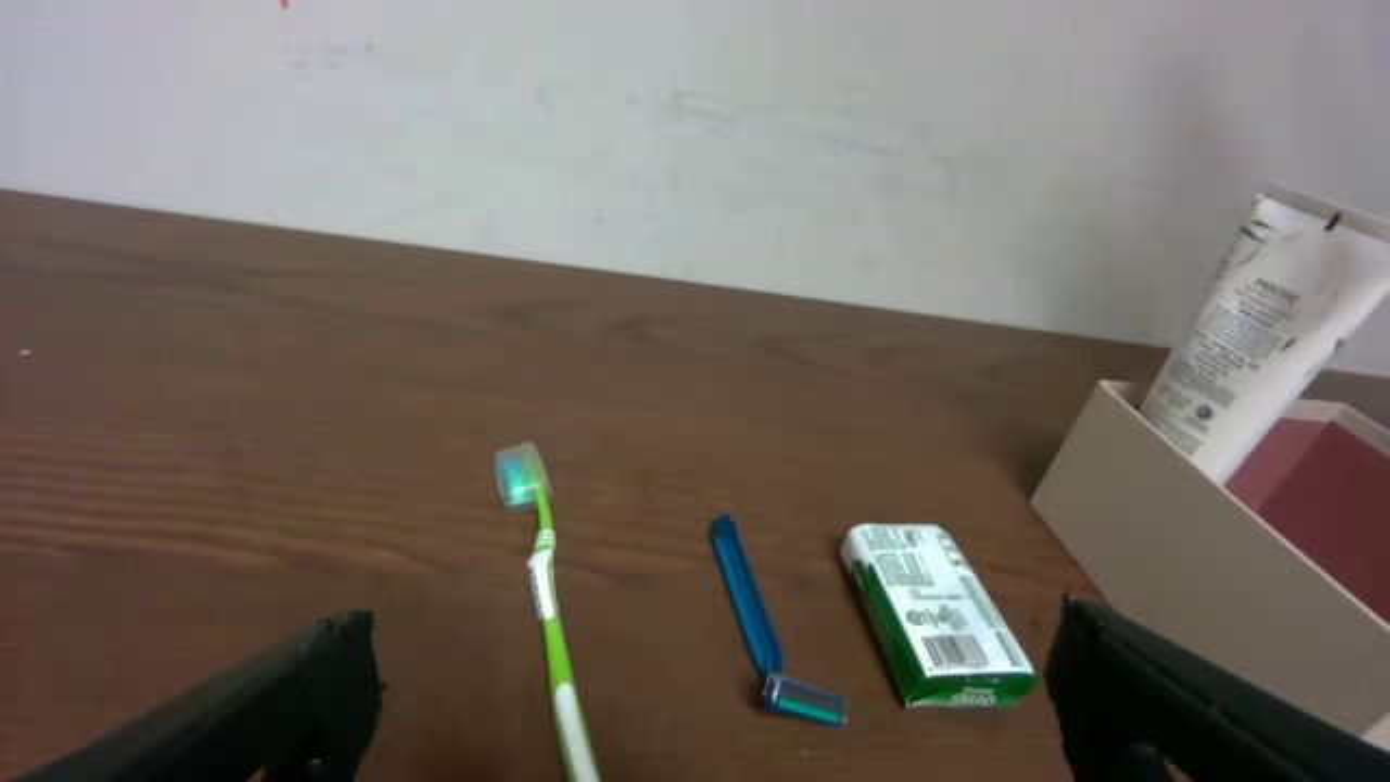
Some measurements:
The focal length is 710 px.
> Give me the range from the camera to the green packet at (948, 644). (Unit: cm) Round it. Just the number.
29
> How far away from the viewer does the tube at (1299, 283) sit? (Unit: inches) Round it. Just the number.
12
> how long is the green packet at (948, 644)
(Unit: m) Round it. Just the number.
0.09
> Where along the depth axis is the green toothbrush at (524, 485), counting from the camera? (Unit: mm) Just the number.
345
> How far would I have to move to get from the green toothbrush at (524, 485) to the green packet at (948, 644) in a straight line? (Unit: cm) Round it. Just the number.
20
